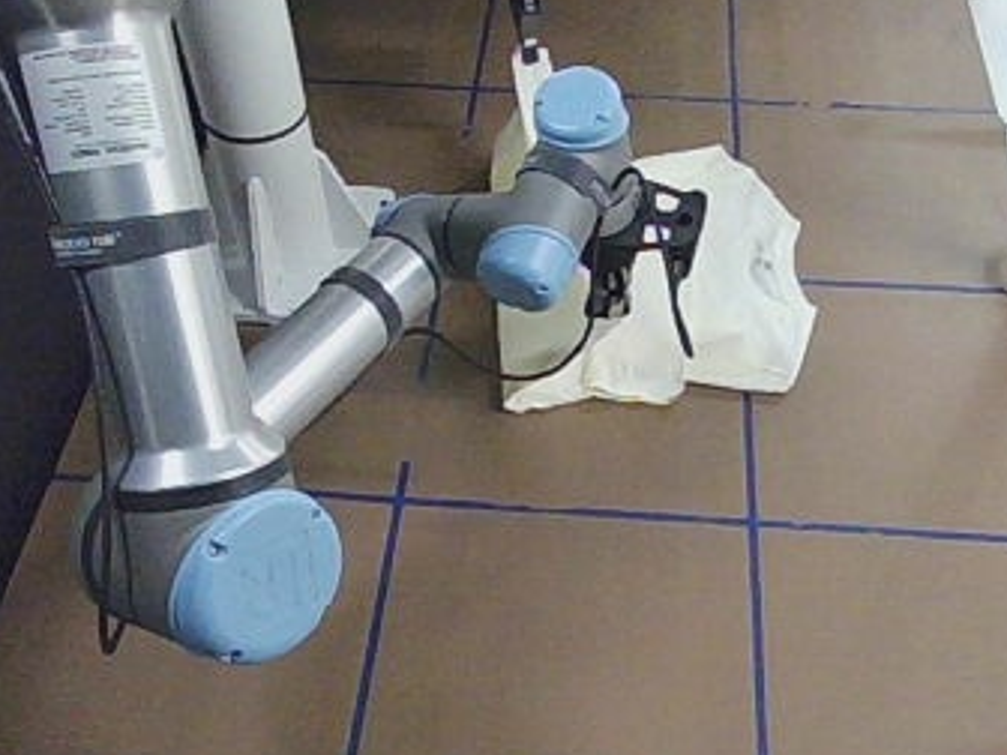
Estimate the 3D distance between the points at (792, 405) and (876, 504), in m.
0.17
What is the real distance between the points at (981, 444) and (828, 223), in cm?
41.3
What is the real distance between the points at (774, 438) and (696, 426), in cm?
9.2
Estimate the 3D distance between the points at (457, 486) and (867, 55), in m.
1.08
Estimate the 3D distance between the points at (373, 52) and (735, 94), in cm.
57.9
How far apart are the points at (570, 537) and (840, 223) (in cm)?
65.1
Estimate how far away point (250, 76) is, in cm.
120.4
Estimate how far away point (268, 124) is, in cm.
126.0
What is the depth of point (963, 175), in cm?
159.1
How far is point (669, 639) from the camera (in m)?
1.15
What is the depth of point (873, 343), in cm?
139.7
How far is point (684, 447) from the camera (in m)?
1.30
